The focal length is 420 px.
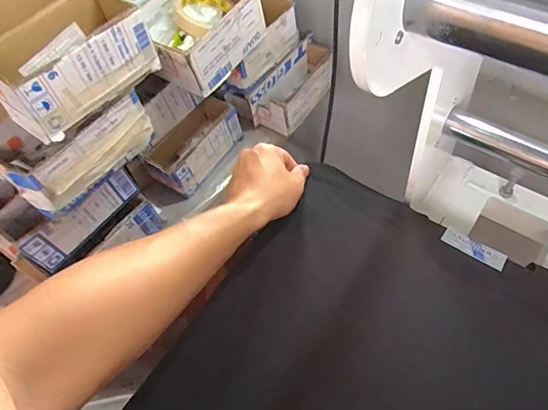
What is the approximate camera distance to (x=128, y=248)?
0.367m

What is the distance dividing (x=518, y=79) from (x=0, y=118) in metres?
0.683

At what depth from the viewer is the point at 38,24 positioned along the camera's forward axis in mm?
460

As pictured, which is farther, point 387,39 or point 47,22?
point 47,22

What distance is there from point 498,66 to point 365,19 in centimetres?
50.6

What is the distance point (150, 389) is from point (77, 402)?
0.139 meters

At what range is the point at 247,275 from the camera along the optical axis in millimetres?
473

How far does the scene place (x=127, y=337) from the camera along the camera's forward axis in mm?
329

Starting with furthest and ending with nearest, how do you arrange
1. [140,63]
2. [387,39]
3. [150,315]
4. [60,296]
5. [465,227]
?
[465,227]
[140,63]
[150,315]
[60,296]
[387,39]

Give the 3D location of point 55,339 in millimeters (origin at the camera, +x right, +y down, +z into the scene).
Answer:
(-142, 87, 291)

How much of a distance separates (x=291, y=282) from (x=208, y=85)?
0.309 metres

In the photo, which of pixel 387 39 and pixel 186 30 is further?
pixel 186 30

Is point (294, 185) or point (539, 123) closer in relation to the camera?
point (294, 185)

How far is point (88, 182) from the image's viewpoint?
51.7 centimetres

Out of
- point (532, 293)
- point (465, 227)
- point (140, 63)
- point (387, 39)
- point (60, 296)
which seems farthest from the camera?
point (465, 227)

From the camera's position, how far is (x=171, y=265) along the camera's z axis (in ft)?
1.186

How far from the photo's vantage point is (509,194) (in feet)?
2.017

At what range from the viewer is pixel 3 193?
0.585m

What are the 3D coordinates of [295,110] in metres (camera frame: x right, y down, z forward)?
(0.038, -0.163, 0.723)

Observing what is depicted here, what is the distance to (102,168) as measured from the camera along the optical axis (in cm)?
52.3

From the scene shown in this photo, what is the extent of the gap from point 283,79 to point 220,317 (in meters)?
0.492

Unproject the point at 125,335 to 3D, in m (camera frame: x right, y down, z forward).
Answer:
(-0.109, 0.097, 0.328)

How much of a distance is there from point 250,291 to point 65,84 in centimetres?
28.3
